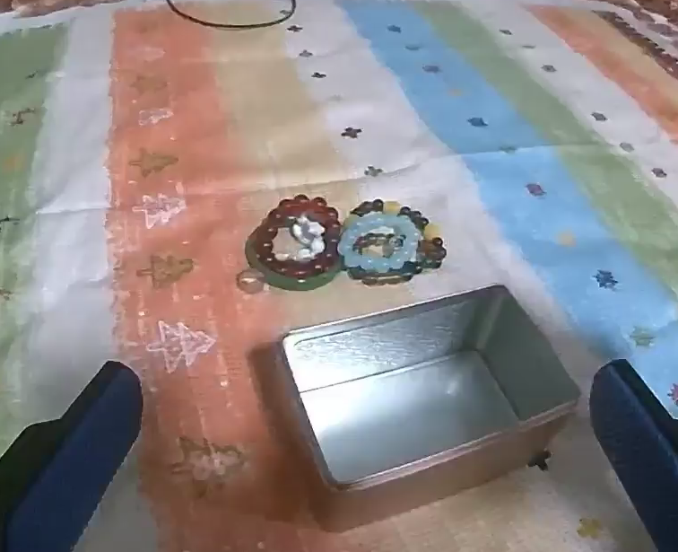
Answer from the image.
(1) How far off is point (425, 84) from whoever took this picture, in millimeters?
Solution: 601
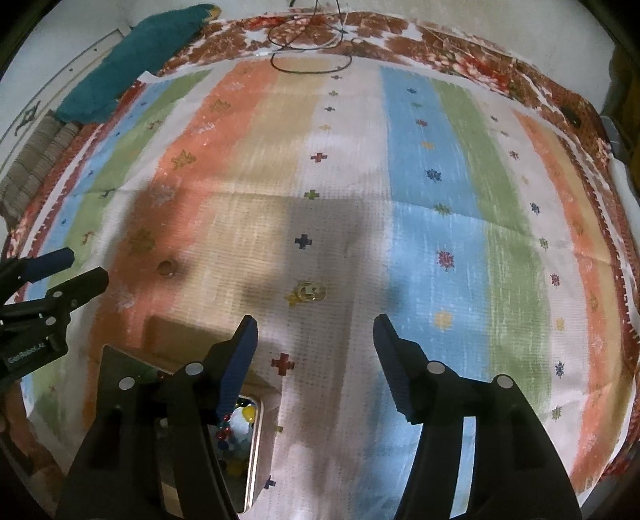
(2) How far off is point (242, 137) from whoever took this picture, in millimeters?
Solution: 298
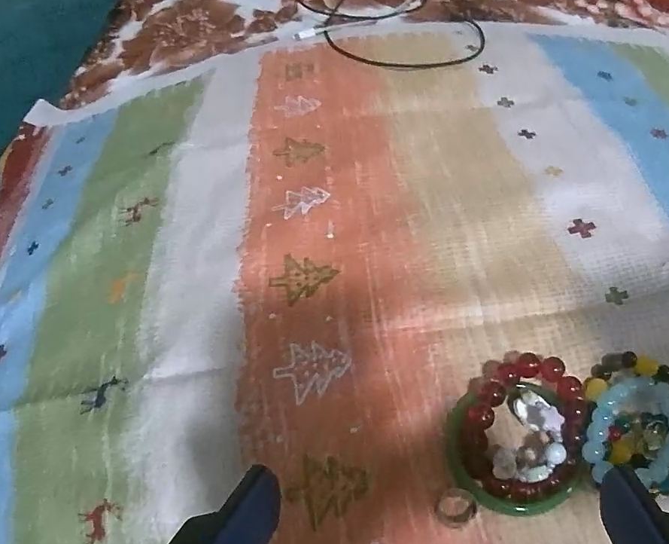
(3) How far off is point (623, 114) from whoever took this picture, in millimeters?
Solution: 373
